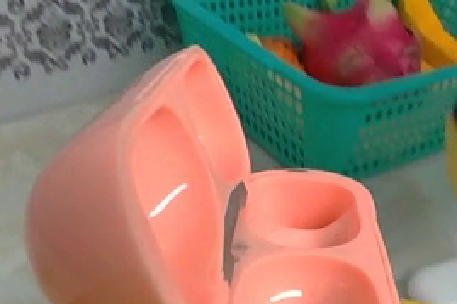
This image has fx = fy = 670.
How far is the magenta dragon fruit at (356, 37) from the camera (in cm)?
57.3
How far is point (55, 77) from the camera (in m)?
0.565
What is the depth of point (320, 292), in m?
0.075
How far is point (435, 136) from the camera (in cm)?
55.8
